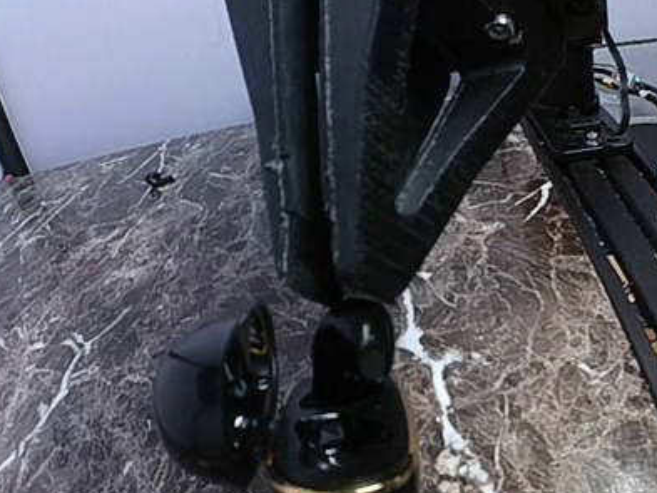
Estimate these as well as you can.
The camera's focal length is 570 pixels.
### how far is it pixel (x=12, y=286) to pixel (x=124, y=35)
I need it in metres. Roughly is fine. Tell me briefly.
About 0.40 m.

### Is pixel (x=580, y=179) nearer to the point the photo was taken from than pixel (x=81, y=189)? True or false?
True.

### I'd like to know which is nearer the camera: pixel (x=12, y=286) or pixel (x=392, y=246). Tell me briefly.
The closer one is pixel (x=392, y=246).

### Depth of pixel (x=495, y=353) from the viewer, in metres? Roughly is fine. Tell me briefly.
The camera is 0.28 m from pixel (x=495, y=353).

